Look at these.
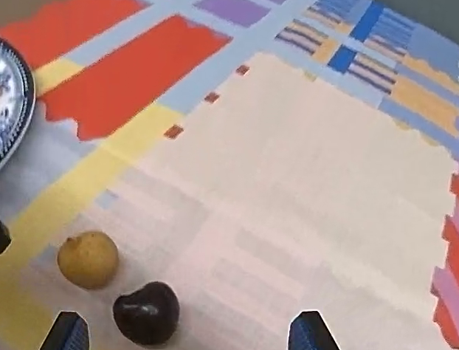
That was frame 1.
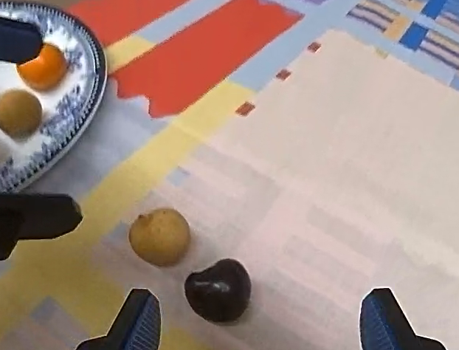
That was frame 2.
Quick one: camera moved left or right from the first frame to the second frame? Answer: left
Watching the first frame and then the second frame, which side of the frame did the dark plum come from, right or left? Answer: left
